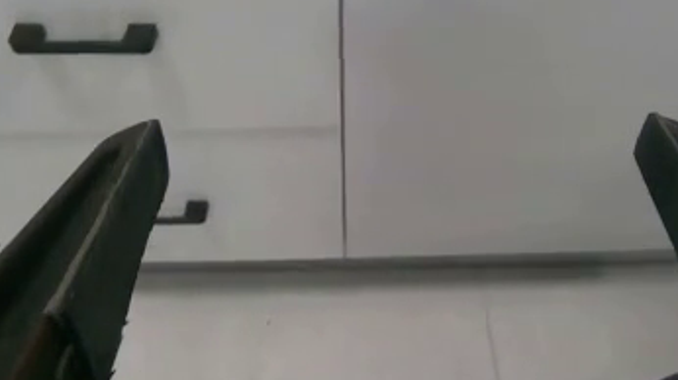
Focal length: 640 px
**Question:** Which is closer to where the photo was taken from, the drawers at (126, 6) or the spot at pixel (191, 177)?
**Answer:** The drawers at (126, 6).

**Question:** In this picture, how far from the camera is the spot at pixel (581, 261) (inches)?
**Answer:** 32.5 inches.

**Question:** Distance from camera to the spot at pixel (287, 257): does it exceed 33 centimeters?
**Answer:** Yes.

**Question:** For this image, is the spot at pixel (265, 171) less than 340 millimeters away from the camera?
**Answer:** No.

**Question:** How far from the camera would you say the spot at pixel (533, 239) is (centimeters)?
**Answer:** 69.5 centimeters.

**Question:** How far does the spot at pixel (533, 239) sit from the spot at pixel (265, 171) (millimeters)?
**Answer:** 309 millimeters.

